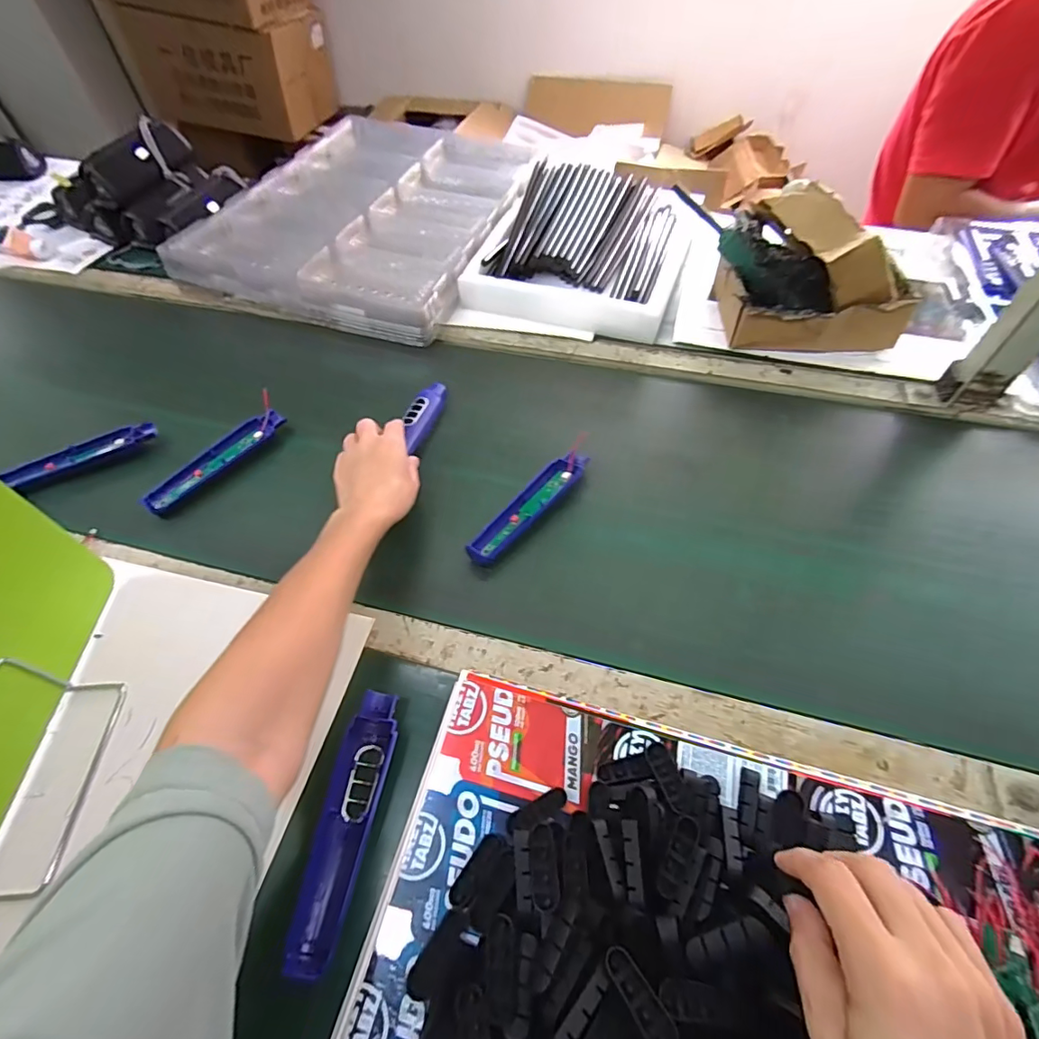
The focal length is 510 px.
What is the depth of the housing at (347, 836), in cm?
36.6
